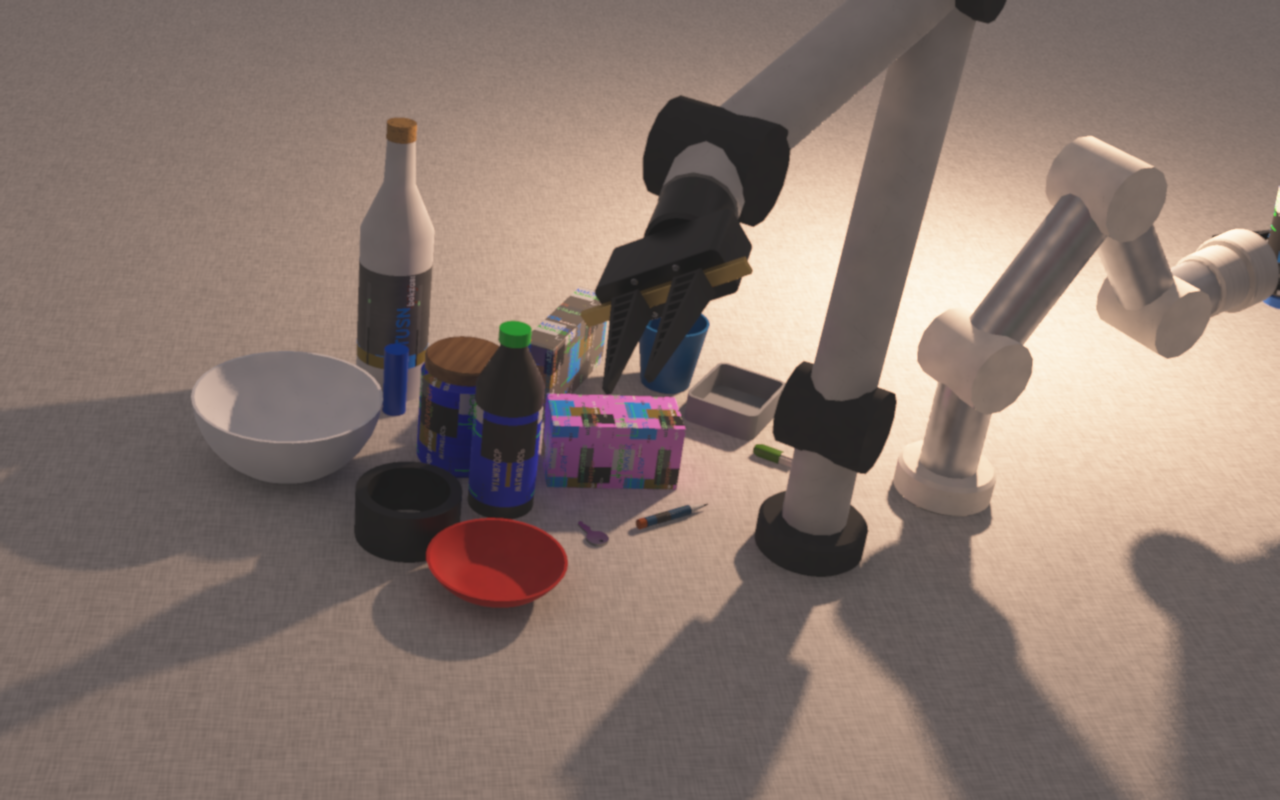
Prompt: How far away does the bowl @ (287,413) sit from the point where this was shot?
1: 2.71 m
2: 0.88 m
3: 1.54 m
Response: 3

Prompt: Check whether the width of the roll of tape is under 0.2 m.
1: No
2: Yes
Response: 2

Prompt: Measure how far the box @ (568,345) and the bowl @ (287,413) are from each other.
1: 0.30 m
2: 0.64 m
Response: 1

